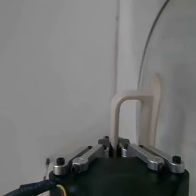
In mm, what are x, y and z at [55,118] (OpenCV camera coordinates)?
(-126, 61, 522)

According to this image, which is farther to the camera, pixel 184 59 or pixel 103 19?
pixel 103 19

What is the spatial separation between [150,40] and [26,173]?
0.54 meters

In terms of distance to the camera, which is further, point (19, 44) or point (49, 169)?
point (49, 169)

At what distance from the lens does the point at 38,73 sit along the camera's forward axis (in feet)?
1.57

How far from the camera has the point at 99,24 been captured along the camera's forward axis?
0.46 metres

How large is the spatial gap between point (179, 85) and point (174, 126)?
0.05 meters

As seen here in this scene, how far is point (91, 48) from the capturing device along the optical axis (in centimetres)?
47.8

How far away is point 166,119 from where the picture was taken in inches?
9.19

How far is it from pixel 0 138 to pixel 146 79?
455 millimetres

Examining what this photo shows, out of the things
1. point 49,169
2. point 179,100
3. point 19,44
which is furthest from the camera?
point 49,169

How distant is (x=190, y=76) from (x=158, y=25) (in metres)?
0.10

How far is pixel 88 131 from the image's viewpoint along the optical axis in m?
0.55

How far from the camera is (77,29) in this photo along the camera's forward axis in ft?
1.51

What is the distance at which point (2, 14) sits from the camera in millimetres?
428

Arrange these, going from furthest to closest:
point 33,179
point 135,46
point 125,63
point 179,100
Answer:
point 33,179 > point 125,63 > point 135,46 > point 179,100

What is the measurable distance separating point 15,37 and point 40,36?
6.1 centimetres

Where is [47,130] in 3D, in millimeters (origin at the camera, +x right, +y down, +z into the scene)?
(-152, 98, 530)

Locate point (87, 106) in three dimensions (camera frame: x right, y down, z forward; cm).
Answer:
(-3.2, 2.6, 52.4)

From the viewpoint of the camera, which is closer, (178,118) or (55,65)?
(178,118)

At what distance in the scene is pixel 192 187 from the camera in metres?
0.18

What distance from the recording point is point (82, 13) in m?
0.45

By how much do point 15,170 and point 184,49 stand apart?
580 millimetres
